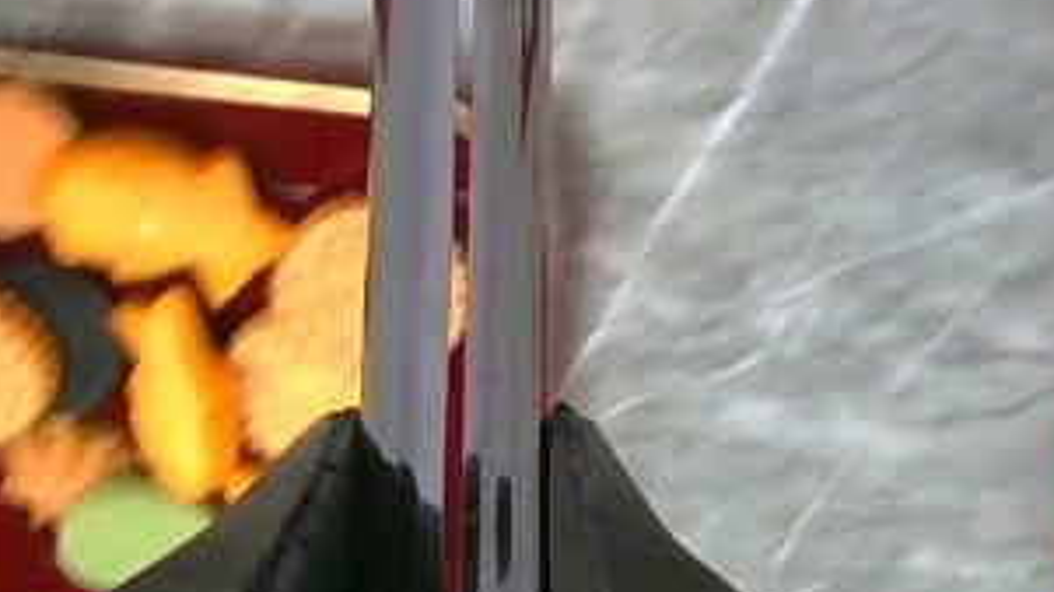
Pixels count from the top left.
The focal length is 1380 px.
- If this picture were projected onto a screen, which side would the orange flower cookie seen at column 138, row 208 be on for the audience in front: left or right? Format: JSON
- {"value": "left"}
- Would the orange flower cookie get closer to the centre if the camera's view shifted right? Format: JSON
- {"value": "no"}
